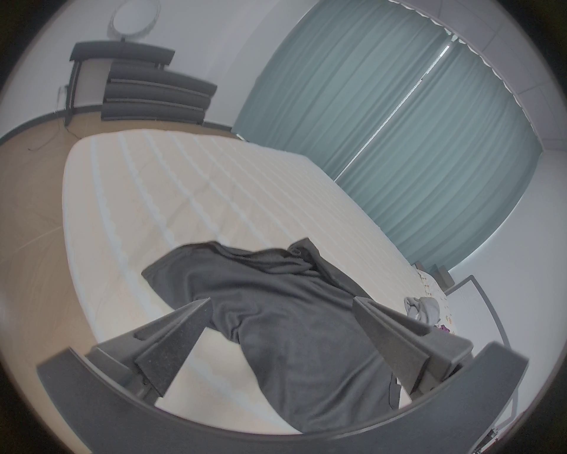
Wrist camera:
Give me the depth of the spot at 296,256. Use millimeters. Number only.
289
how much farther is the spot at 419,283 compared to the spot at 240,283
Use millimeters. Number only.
697
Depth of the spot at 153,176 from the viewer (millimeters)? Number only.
244
